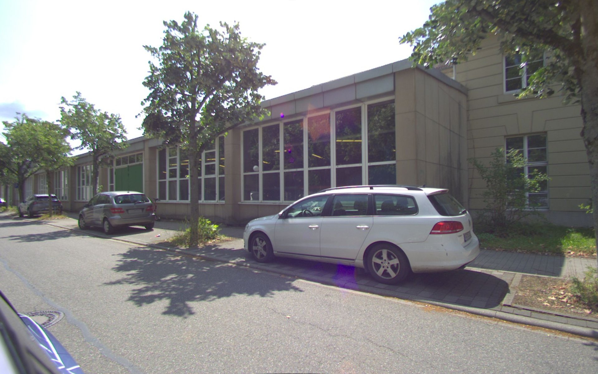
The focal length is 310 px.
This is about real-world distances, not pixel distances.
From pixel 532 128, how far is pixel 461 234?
9775 millimetres

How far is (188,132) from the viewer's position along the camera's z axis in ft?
31.2

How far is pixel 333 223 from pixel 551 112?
10.6 meters

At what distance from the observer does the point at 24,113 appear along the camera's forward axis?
87.7ft

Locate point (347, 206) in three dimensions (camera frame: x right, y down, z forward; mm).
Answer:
(891, 340, 5189)

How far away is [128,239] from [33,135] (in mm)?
14453

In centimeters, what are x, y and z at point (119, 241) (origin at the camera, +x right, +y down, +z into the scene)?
(-546, 169, 969)

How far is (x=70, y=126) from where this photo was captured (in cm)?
1420

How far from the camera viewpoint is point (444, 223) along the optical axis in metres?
4.32

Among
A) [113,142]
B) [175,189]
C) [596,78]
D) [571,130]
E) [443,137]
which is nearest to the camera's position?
[596,78]

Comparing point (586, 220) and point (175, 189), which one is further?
point (175, 189)

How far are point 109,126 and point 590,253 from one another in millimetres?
19281

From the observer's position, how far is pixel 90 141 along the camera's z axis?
578 inches

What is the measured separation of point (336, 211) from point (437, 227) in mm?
1639

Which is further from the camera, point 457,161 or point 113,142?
point 113,142

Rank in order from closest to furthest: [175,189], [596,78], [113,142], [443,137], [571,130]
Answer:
[596,78], [443,137], [571,130], [113,142], [175,189]

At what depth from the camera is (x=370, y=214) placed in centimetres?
490

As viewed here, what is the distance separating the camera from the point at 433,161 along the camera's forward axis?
8.99 metres

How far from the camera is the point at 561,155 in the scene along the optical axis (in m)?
10.8

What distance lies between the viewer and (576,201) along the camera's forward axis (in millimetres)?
10535

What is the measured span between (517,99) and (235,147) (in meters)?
11.0

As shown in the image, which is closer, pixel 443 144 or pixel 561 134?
pixel 443 144

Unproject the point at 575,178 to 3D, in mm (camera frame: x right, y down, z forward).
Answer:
(9527, -236, 10526)
